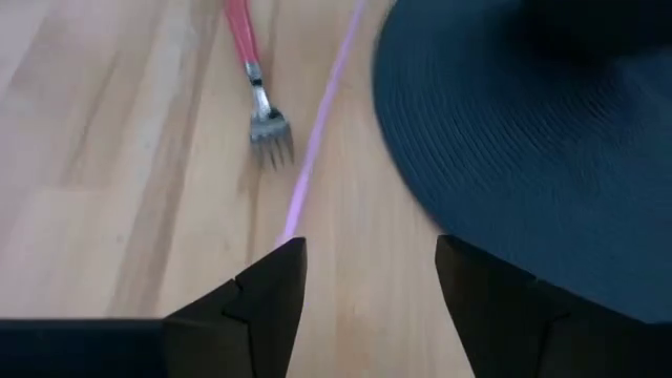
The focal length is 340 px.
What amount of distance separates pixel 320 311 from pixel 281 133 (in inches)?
4.48

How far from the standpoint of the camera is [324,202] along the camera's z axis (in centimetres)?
20.4

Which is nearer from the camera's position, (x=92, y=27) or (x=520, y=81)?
(x=520, y=81)

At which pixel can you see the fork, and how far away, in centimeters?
(255, 89), 23.7 centimeters

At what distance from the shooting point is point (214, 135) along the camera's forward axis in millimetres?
223

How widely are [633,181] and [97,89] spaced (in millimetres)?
360

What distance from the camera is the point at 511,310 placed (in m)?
0.067

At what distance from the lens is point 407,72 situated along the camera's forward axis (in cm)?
24.3

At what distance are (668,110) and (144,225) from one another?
347 millimetres

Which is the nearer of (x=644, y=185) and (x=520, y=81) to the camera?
(x=644, y=185)

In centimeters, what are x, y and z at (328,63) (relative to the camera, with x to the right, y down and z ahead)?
(-0.6, -9.3, 24.9)

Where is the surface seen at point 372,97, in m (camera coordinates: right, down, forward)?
(0.025, -0.065, 0.237)

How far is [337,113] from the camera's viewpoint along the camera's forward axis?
23.1cm

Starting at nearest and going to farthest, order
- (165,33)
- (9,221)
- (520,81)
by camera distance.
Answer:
(9,221) < (520,81) < (165,33)

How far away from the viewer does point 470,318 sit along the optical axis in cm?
8.3

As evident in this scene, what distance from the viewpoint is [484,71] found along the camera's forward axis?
24.3 cm

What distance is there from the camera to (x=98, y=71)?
0.245m

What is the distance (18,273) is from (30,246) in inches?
0.60
